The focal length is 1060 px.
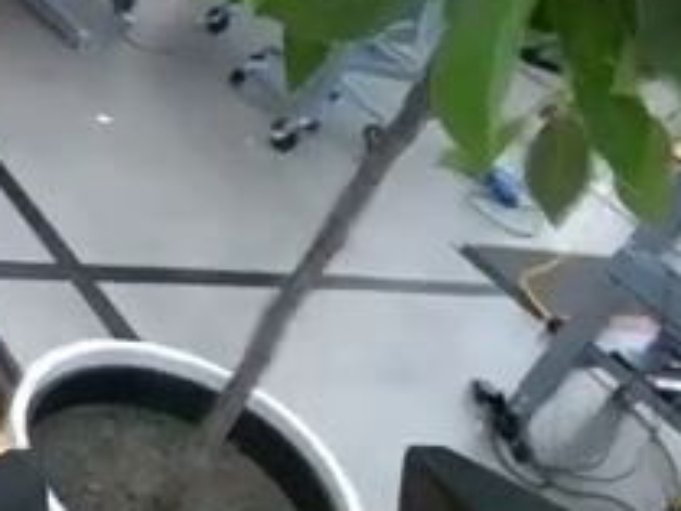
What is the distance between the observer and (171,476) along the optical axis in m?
0.383

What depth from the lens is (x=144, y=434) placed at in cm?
39.3

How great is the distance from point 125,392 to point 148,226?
2725 mm

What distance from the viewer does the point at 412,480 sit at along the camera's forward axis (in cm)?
10.3

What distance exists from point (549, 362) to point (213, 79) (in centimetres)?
202.7

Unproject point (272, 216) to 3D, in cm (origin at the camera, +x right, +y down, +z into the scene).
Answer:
(-24.5, -12.9, 356.6)

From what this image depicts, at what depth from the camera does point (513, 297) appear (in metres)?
4.151

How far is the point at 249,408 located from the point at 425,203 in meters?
4.229

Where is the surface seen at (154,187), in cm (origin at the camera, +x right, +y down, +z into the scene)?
(-60.0, -21.8, 332.1)

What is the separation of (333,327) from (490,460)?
608 mm

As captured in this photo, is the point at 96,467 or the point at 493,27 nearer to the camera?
the point at 493,27

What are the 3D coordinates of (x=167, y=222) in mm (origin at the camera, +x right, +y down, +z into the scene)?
(-527, -98, 3134)

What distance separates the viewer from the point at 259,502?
0.392 m

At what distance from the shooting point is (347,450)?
2.712 metres

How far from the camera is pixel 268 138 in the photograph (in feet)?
13.879

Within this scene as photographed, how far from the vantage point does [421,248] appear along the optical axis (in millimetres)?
4124

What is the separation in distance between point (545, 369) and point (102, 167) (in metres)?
1.481

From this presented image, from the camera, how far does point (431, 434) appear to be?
3.018m

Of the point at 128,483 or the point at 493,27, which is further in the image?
the point at 128,483

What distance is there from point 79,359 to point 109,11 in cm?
450.4
